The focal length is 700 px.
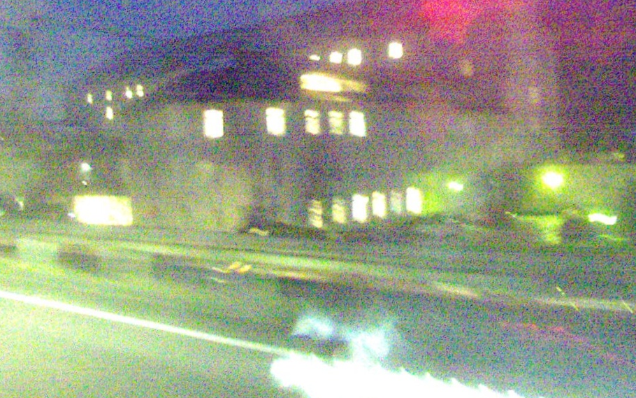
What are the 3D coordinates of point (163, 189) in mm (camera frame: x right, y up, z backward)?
(-11889, 700, -52850)

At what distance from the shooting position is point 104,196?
201 feet

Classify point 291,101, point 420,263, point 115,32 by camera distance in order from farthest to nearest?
point 291,101, point 115,32, point 420,263

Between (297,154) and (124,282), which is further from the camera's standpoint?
(297,154)

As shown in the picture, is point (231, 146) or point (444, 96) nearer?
point (231, 146)

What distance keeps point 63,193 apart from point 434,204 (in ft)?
120

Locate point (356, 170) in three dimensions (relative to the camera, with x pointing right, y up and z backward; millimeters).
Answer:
(3072, 2329, -59035)

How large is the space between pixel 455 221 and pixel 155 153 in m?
28.2

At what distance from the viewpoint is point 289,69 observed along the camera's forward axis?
54705 mm

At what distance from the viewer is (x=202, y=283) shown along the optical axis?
22.0 meters

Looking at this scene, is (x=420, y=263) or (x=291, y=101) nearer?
(x=420, y=263)

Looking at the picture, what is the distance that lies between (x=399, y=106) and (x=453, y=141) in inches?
464

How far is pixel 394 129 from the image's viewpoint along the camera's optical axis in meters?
64.5

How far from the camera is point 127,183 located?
2178 inches

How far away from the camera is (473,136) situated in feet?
253

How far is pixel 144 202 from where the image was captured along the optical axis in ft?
178

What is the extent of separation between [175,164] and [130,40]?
105 feet

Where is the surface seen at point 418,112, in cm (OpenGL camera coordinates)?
(939, 797, -6745)

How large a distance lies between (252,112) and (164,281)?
26960 mm

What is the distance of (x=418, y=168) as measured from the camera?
221ft

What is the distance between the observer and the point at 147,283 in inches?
883

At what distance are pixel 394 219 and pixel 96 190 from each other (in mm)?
27657

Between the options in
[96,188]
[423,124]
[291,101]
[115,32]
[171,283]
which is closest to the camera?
[115,32]
